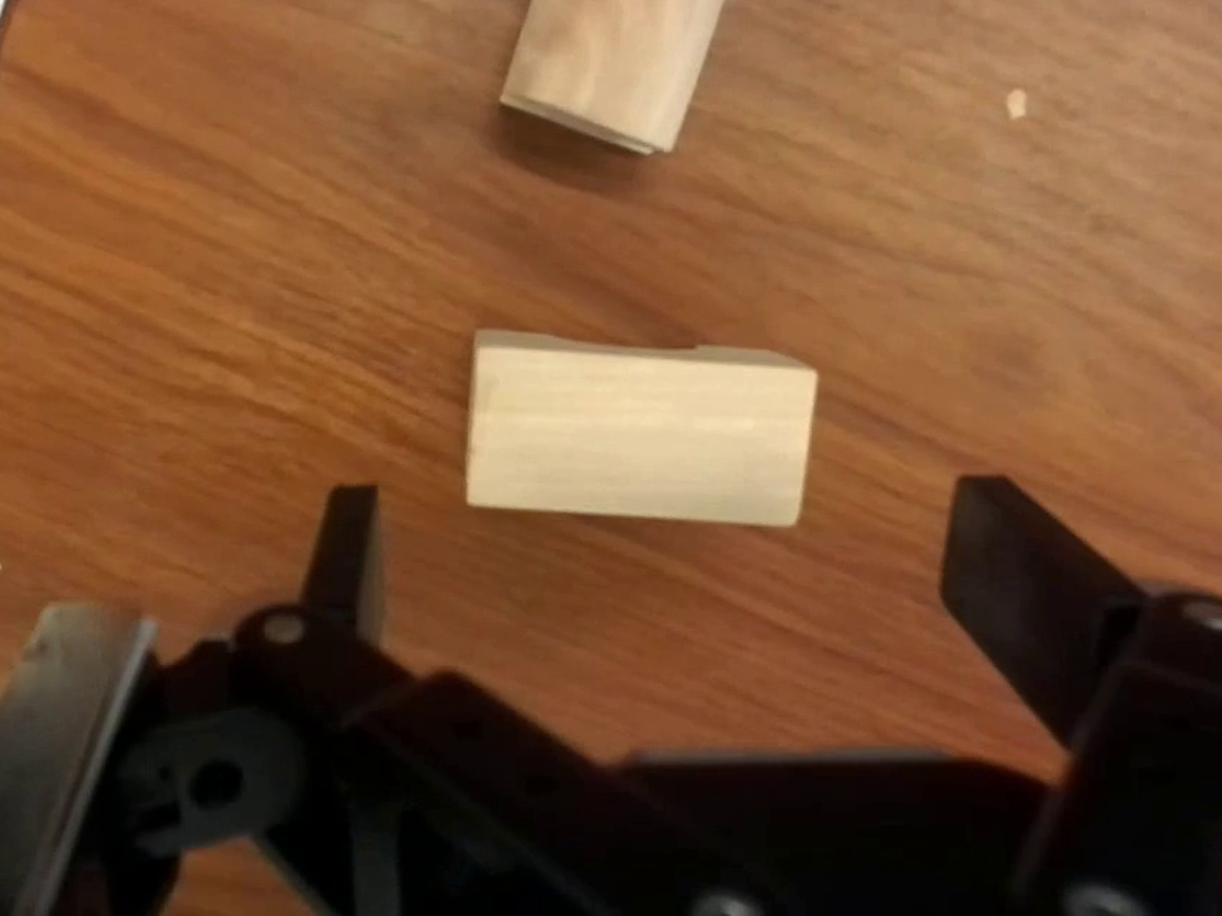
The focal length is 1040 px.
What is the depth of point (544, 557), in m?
0.221
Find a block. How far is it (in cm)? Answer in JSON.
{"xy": [628, 433], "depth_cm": 18.2}
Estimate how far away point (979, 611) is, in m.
0.151
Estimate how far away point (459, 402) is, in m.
0.214
